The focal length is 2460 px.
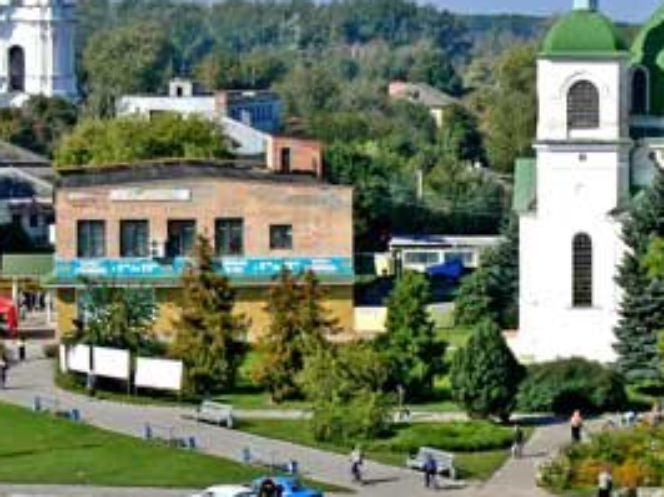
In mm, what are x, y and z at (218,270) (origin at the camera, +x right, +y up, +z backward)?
(-3587, -710, -77744)

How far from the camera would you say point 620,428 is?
6282 cm

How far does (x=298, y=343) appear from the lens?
232ft

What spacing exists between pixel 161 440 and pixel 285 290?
8.88 metres

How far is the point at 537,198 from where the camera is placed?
7814 cm

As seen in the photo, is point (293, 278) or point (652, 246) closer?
point (652, 246)

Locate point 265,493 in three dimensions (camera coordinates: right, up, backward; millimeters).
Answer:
(-1425, -5270, -53068)

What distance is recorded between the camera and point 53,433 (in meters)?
64.6

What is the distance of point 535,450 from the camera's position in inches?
2475

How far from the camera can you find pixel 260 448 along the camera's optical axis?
206 ft

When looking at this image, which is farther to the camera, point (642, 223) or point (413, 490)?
point (642, 223)

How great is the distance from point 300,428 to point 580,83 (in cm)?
1752

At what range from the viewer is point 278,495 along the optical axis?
53350 mm

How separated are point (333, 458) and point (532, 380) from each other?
28.1 feet

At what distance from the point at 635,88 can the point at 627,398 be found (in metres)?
13.7

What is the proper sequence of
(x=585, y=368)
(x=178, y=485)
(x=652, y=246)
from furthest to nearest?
(x=585, y=368) > (x=178, y=485) > (x=652, y=246)

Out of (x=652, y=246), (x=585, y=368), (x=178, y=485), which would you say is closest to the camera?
(x=652, y=246)

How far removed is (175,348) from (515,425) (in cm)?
1125

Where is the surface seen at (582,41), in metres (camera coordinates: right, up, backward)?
(7.87, 6.50, -77.17)

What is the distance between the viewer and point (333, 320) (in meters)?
73.5

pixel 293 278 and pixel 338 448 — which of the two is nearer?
pixel 338 448

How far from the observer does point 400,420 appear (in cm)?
6648

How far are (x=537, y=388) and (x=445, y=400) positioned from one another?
3.65 meters
